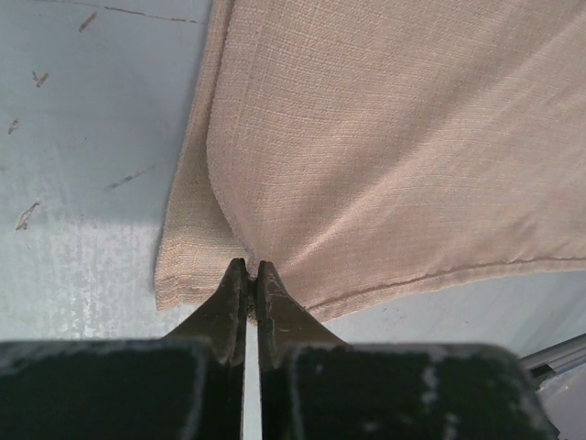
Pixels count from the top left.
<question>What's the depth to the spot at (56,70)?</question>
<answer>Maybe 9.8 centimetres.</answer>
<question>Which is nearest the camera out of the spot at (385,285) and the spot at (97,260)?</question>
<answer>I'd say the spot at (97,260).</answer>
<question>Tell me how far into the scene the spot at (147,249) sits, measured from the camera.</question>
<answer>14.3 centimetres or so.</answer>
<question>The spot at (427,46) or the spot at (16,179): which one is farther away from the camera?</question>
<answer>I'd go with the spot at (427,46).</answer>
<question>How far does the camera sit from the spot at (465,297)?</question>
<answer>I'd say 31.0 centimetres.</answer>
